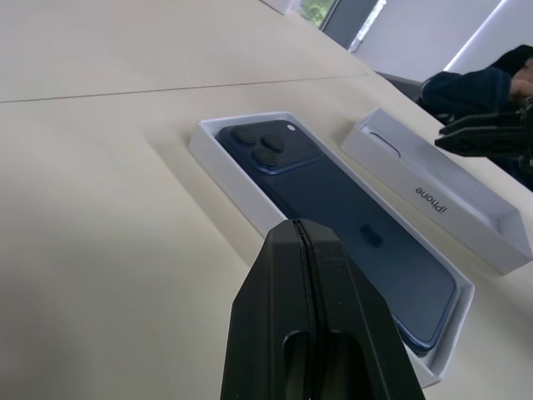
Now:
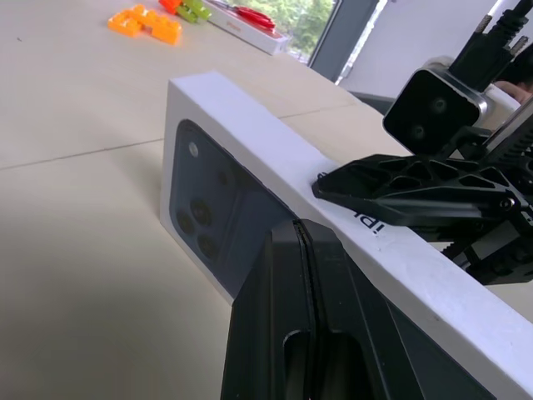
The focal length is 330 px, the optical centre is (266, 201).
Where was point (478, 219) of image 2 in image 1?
out of view
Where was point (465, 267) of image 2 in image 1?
out of view
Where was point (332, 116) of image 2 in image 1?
[347, 85]
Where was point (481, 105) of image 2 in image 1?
out of view
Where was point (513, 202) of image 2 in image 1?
out of view
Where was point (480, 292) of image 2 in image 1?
out of view
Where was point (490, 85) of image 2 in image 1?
out of view
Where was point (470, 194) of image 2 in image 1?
moved
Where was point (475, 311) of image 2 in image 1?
out of view
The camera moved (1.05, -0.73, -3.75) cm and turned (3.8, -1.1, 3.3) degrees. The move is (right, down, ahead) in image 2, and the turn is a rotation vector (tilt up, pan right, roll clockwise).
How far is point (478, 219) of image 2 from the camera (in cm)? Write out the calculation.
In image 1: out of view, so can't triangulate
Depth by eye ~ 11.9 cm
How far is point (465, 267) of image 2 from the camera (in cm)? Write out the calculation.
In image 1: out of view, so can't triangulate
Depth by eye ~ 13.6 cm
